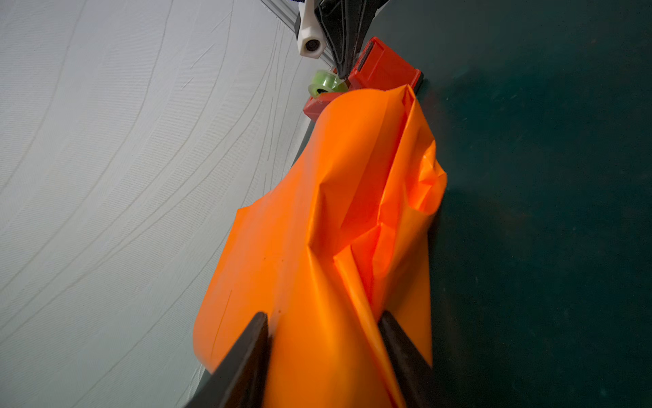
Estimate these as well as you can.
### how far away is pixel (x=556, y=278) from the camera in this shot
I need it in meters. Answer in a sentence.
Its depth is about 0.088 m.

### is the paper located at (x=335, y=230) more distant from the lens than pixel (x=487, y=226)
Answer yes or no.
no

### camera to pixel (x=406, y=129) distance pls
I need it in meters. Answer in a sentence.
I'd say 0.091 m.

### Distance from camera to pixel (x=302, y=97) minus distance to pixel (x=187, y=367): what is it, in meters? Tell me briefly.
About 0.194 m further away.

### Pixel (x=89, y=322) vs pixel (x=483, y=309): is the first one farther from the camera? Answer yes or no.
yes

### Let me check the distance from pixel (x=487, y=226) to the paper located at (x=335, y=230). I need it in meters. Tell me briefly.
About 0.091 m apart.

